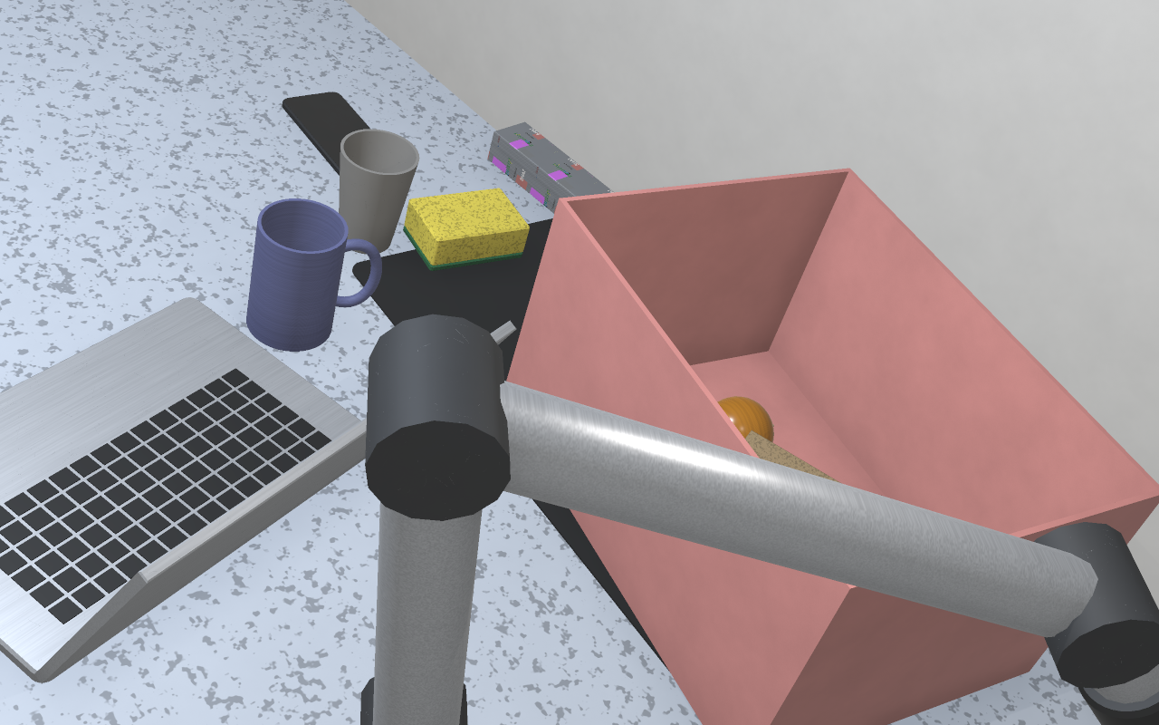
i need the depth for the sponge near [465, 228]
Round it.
Approximately 1.32m
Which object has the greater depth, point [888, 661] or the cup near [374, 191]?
The cup near [374, 191]
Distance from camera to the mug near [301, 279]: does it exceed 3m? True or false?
False
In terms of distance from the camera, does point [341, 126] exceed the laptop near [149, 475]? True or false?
True
